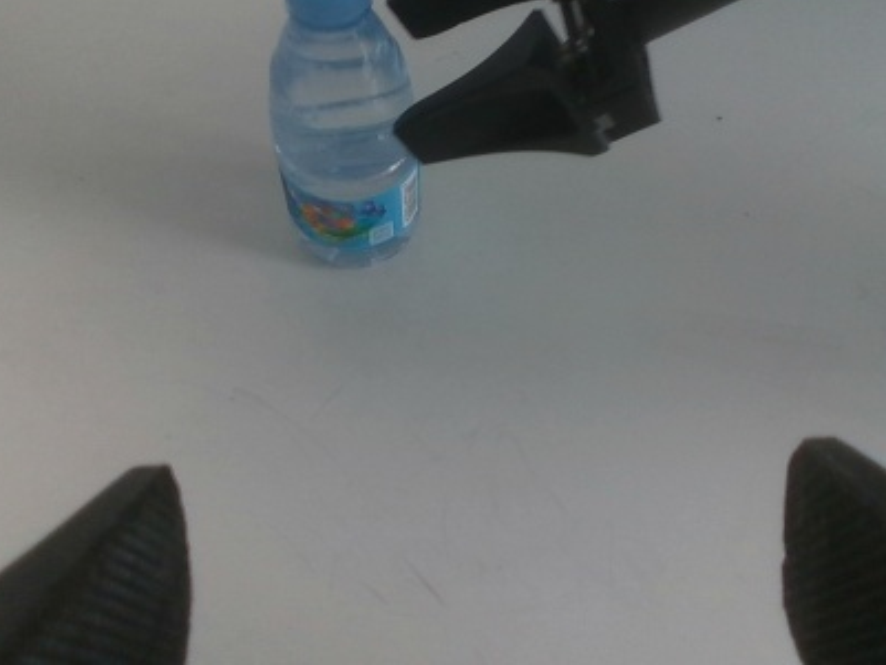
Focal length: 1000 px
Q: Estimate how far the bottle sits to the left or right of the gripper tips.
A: It comes to 54 mm to the left.
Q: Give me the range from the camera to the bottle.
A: 400 mm, roughly.
